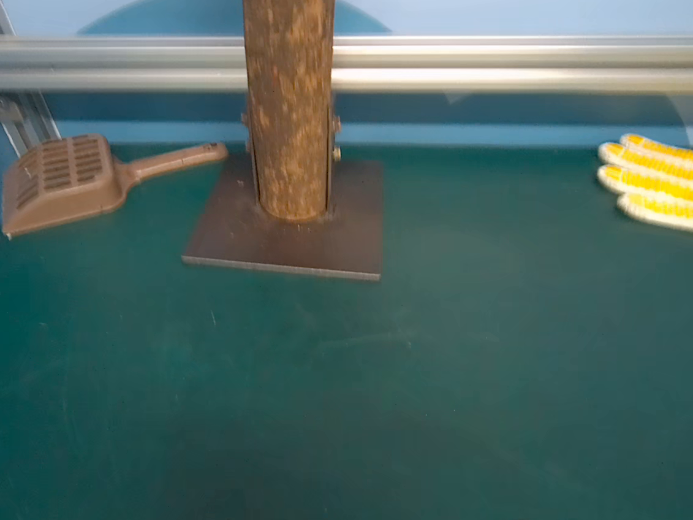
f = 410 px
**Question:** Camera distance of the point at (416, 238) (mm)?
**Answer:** 312 mm

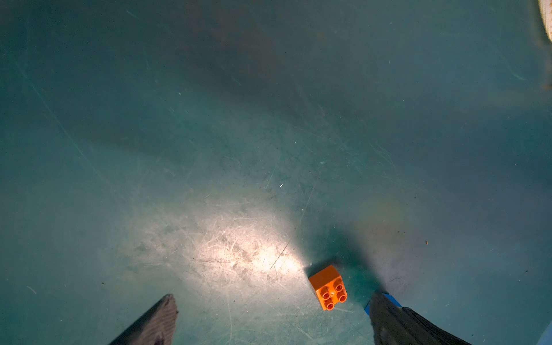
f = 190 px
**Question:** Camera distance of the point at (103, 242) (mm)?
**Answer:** 156 mm

